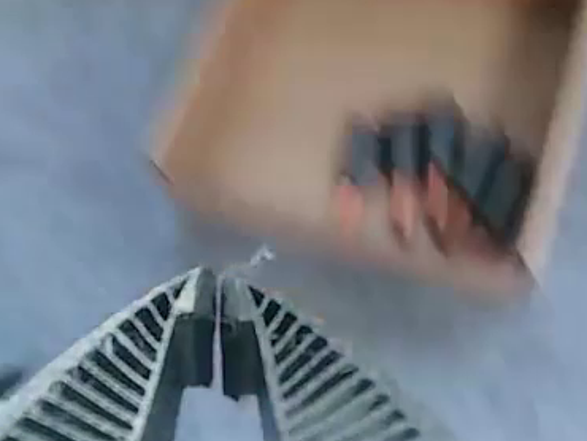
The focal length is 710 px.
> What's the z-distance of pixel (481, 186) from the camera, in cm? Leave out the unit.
36.2
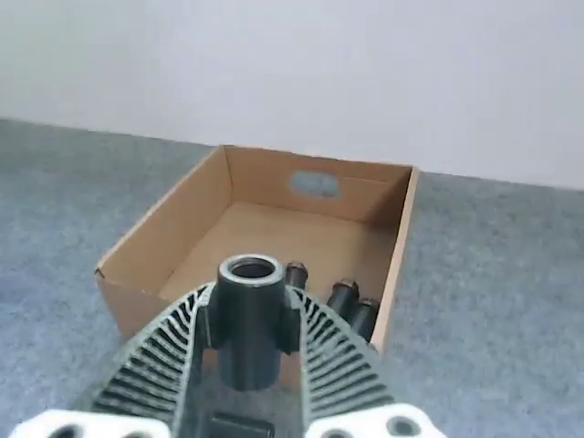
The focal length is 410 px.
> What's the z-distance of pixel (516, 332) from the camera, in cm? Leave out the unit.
29.3
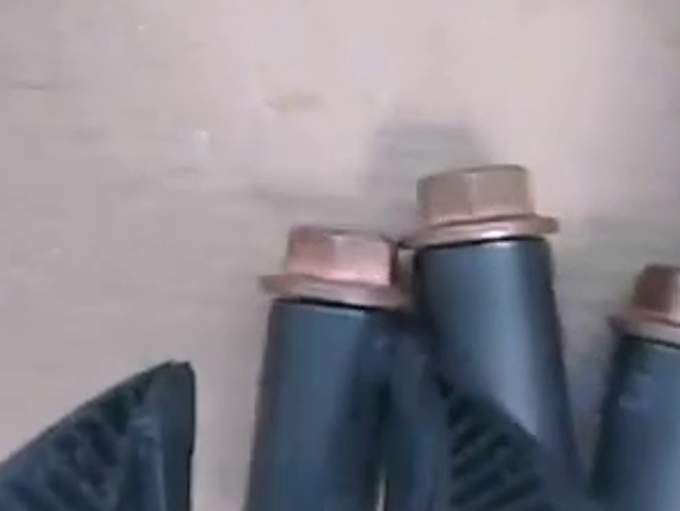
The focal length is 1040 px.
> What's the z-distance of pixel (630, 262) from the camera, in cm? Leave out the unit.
15.3
